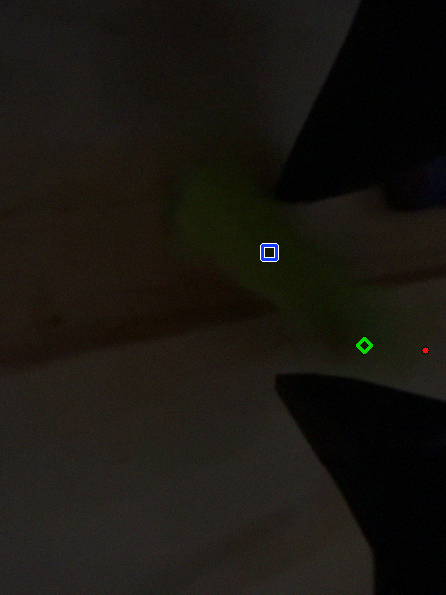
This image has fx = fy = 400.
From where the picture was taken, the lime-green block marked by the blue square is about 109 mm away.
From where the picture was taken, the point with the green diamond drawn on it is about 132 mm away.
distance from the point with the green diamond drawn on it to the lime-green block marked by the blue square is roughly 50 mm
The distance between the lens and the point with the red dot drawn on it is 145 mm.
